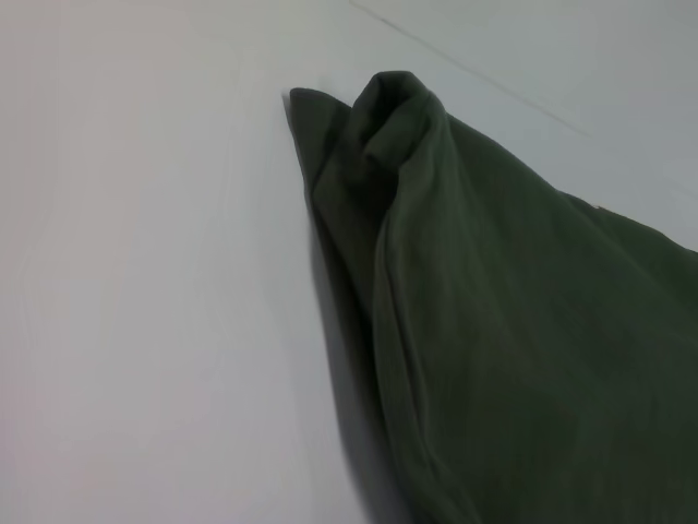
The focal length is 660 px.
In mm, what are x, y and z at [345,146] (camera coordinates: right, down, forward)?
(1, -48, 269)

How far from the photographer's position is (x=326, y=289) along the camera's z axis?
23.2cm

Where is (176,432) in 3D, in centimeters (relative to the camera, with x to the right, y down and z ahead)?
(-4.3, 4.3, 17.2)

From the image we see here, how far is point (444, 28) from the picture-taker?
40.7cm

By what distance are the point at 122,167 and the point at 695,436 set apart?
0.293 metres

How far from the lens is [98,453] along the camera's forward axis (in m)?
0.158

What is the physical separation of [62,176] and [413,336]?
0.127 metres

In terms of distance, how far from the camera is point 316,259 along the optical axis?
0.776 feet

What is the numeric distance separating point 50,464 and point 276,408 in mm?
63

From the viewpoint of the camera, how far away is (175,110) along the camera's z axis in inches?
9.14

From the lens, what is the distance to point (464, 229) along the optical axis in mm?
296

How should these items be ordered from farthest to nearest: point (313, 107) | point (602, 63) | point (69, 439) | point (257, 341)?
point (602, 63) > point (313, 107) > point (257, 341) > point (69, 439)

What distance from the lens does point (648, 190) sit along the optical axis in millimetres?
475

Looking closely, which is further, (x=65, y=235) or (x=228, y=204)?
(x=228, y=204)

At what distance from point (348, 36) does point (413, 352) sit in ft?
0.575

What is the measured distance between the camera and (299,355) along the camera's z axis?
0.686 ft

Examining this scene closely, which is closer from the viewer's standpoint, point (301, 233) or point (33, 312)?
point (33, 312)

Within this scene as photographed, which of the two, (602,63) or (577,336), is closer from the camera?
(577,336)

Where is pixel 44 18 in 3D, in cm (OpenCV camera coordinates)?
(-9.7, -8.1, 21.8)

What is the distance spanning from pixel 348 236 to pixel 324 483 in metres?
0.093

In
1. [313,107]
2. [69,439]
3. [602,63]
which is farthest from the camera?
[602,63]

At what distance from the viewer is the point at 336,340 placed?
0.729 ft

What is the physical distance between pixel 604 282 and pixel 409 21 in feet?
0.595
